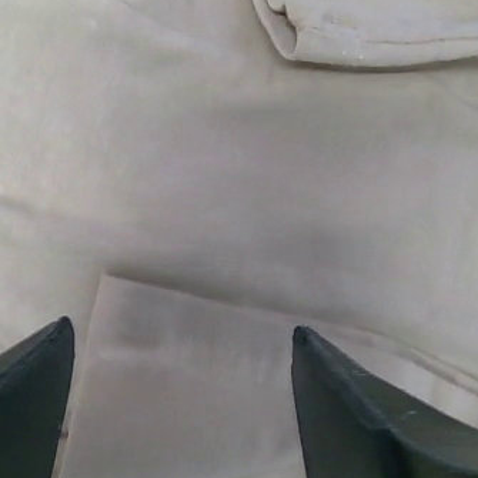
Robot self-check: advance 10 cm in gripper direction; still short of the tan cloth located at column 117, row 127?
No
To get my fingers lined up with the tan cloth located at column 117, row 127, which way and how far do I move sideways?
Roughly 2.4 cm to the left for the tan cloth located at column 117, row 127.
